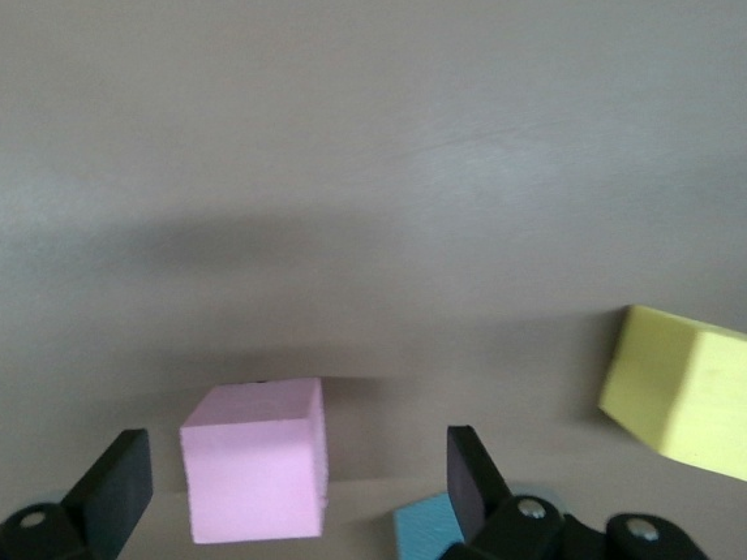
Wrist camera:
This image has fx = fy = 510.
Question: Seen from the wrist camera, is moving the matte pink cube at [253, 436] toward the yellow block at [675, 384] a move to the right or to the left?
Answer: Right

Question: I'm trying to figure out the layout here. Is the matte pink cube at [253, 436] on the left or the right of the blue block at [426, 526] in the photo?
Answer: Left

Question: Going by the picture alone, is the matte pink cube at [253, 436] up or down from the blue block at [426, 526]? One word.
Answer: Up

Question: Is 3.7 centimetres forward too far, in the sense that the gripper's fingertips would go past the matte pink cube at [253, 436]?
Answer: No

